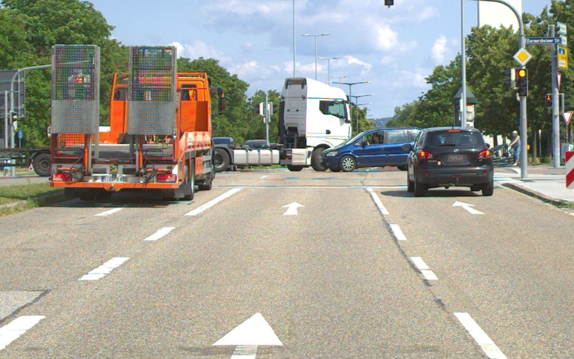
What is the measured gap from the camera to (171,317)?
12.9m

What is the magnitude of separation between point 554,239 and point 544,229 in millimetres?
1710

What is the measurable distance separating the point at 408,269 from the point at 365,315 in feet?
14.9

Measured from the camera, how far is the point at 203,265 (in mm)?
17836

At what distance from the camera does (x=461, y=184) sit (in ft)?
115

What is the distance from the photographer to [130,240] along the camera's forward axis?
71.4 ft

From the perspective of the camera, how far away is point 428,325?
1246cm

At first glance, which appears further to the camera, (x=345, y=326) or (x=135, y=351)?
(x=345, y=326)

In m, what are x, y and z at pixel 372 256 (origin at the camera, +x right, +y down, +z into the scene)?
(1.06, 0.95, 19.26)

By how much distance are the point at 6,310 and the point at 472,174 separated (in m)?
22.2

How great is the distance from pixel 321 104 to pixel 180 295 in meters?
49.8

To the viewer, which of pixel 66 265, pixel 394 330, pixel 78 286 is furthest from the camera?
pixel 66 265

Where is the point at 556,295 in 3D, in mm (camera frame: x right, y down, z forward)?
(2547, 1095, 14714)

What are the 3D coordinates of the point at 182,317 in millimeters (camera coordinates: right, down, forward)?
(-861, 1125, 12863)

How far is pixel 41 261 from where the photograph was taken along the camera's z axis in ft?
59.8

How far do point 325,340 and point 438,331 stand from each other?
109cm

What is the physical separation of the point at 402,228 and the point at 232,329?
40.9 feet

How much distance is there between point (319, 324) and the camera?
12481 mm

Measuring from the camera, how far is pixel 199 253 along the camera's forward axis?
1942cm

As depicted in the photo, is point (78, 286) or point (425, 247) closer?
point (78, 286)

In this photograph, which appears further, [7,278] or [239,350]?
[7,278]

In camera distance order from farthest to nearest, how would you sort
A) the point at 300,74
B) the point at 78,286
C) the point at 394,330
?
the point at 300,74 → the point at 78,286 → the point at 394,330

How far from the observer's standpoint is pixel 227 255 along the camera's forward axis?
1931cm
